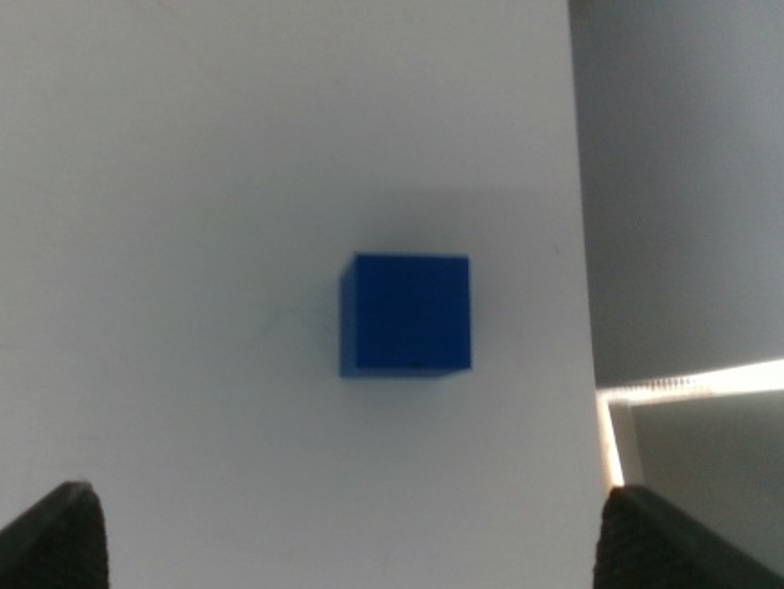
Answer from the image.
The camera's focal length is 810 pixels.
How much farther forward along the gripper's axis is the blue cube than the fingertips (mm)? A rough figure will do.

214 mm

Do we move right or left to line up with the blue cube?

right

